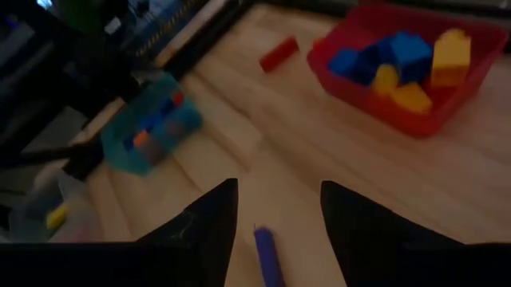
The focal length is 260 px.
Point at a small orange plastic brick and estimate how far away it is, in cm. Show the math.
Location: (409, 96)
Edge pixels: (402, 108), (424, 91)
Apparent size = sqrt((424 - 402)^2 + (108 - 91)^2) = 28 px
True size ≈ 3.1 cm
Depth = focal length * true size / apparent size = 260 * 3.1 / 28 = 28.8 cm
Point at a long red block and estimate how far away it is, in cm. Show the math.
Location: (284, 50)
Edge pixels: (262, 67), (296, 41)
Apparent size = sqrt((296 - 262)^2 + (67 - 41)^2) = 43 px
True size ≈ 7.7 cm
Depth = focal length * true size / apparent size = 260 * 7.7 / 43 = 46.6 cm
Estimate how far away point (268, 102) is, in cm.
44.5
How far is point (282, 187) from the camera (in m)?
0.353
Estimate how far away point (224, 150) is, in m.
0.434
